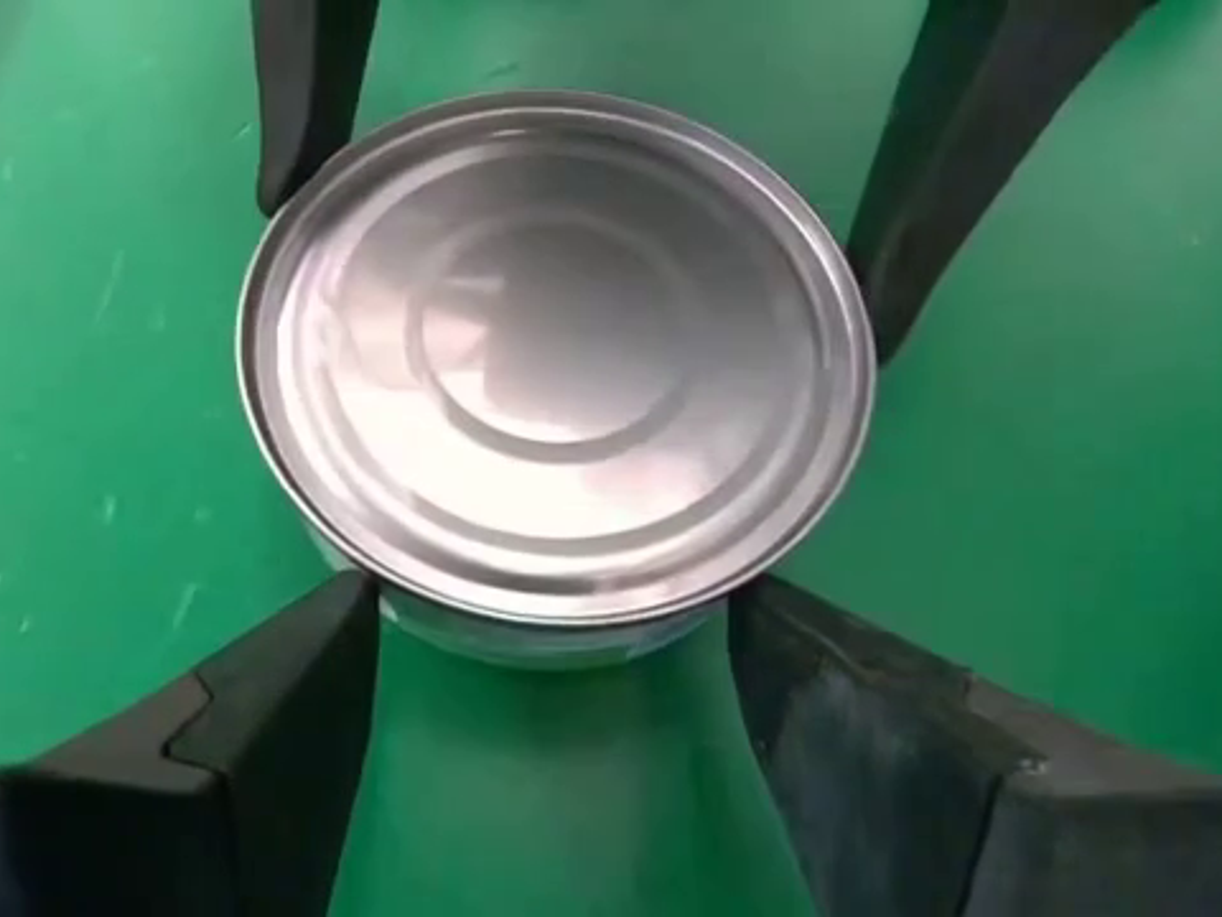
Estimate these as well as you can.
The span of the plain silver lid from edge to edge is 8 centimeters.
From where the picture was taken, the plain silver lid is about 11 centimeters away.
